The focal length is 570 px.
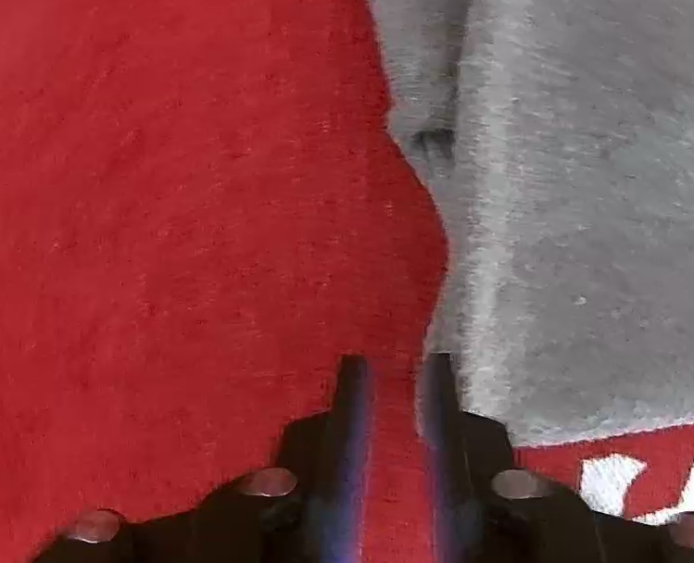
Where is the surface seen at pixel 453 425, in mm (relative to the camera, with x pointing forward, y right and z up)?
(95, 18, -25)

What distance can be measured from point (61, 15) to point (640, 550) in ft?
0.74

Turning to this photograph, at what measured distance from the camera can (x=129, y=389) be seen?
0.18m

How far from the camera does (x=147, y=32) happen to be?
0.570ft

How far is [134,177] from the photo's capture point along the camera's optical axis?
0.17m

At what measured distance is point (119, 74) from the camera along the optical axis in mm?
174

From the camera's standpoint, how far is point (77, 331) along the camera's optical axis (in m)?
0.18

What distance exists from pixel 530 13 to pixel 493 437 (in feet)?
0.41

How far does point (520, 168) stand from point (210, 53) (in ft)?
0.35

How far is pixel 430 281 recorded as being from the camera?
0.561ft

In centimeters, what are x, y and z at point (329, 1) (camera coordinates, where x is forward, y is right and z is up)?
(17.2, -0.7, 9.1)

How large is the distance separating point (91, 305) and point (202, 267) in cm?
4.2

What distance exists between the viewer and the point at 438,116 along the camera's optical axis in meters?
0.15

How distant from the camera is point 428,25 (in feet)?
0.51

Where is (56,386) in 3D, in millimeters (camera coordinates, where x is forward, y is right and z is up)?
(179, -101, -39)

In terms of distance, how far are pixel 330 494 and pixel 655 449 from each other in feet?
0.45

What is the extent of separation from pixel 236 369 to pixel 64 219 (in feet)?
0.25

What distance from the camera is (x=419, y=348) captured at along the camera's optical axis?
17.1cm
